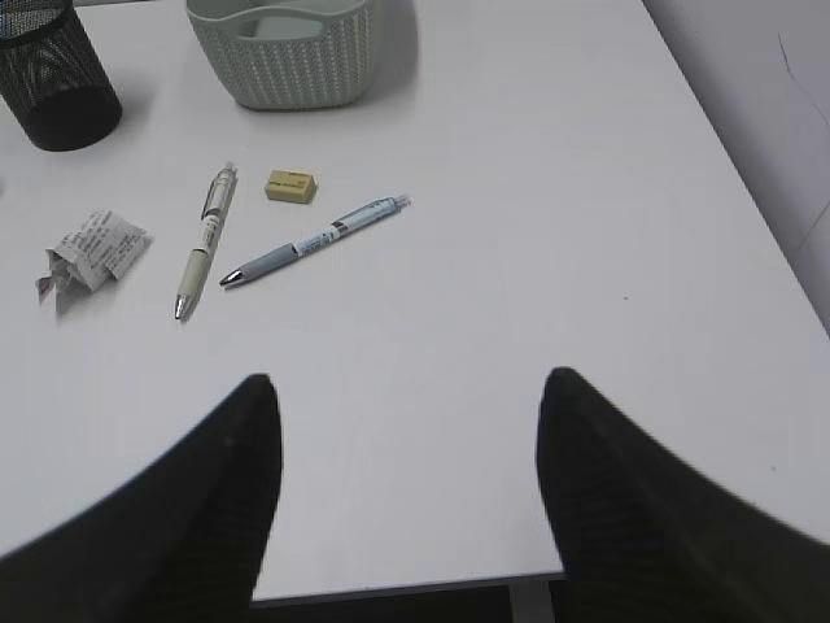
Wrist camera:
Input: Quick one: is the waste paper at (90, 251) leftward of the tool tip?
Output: yes
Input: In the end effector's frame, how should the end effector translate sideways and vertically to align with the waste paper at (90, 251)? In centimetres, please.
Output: To line the gripper up with the waste paper at (90, 251) in its own frame, it should move 19.9 cm to the left and 7.5 cm down.
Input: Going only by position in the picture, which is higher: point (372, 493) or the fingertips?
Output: The fingertips are higher in the picture.
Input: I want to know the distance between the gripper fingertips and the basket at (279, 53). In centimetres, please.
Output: The fingertips are 42.4 cm from the basket at (279, 53).
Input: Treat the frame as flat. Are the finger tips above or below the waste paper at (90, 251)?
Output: The finger tips appear below the waste paper at (90, 251) in the frame.
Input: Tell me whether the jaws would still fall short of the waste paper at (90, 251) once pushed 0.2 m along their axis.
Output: yes
